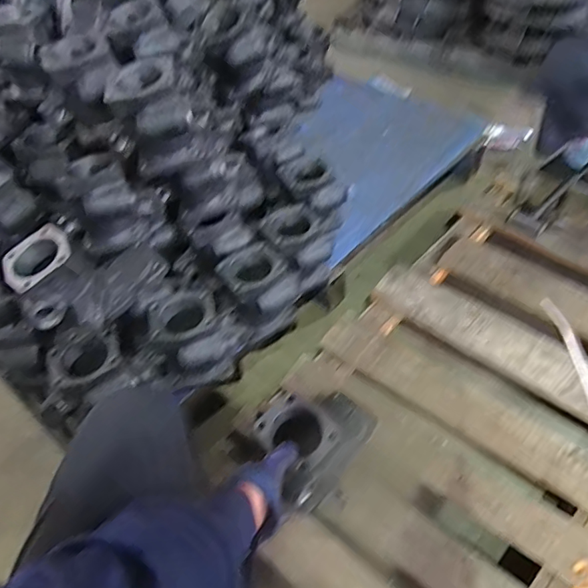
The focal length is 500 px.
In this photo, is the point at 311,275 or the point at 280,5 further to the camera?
the point at 280,5

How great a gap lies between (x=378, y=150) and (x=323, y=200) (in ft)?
1.120

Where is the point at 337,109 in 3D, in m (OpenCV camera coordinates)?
(0.121, -0.509, 1.391)

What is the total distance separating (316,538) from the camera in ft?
2.318

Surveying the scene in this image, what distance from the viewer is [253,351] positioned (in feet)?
3.478

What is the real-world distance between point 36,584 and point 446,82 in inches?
76.59

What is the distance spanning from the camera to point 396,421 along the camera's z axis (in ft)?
2.667

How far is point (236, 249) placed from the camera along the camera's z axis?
0.909m

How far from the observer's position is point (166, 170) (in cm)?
79.9

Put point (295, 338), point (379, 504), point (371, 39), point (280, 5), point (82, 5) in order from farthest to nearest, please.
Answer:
point (371, 39), point (280, 5), point (295, 338), point (82, 5), point (379, 504)

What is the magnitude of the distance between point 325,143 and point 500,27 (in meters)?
0.777

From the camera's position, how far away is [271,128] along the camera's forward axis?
1114mm

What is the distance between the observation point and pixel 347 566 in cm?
67.4

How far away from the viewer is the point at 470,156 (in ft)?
4.420

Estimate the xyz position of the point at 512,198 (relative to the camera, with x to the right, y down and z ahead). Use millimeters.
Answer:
(506, -220, 1166)

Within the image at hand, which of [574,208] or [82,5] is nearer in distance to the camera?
[82,5]

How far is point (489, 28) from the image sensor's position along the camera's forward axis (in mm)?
1602

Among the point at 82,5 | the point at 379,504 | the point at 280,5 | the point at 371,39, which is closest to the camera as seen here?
the point at 379,504

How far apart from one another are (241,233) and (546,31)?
4.129 ft

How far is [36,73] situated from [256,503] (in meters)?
0.825

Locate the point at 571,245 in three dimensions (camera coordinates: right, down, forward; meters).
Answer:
(0.570, -0.099, 1.034)

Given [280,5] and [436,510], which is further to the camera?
[280,5]

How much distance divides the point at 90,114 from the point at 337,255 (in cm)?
51.9
